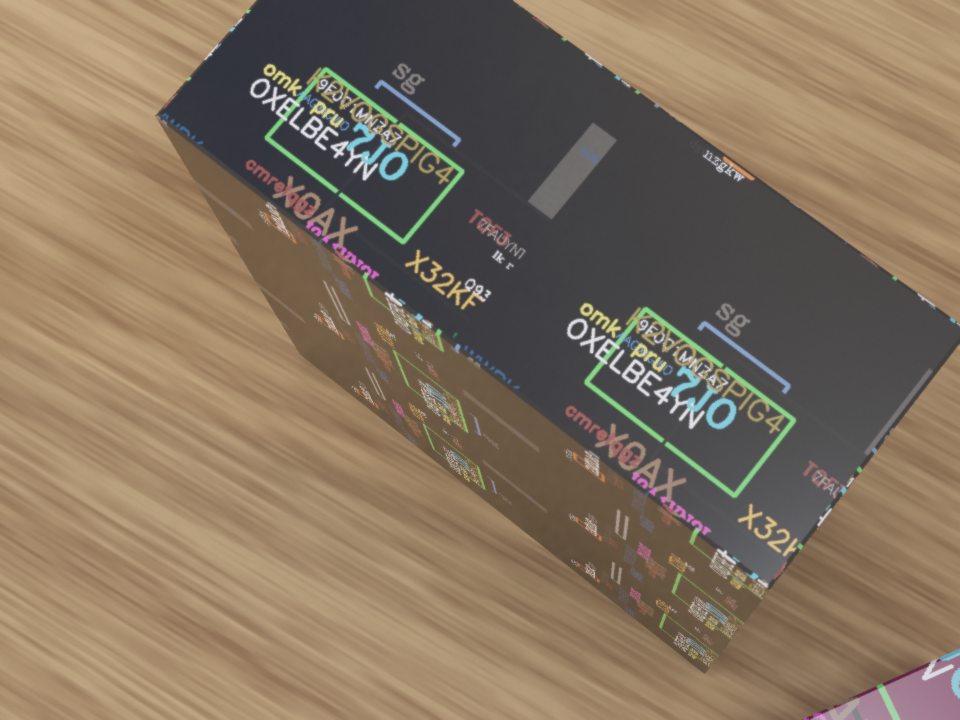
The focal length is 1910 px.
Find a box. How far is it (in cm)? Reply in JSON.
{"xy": [556, 291], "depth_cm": 36.6}
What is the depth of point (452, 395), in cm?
42.1
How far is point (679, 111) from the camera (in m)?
0.583
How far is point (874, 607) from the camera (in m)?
0.545
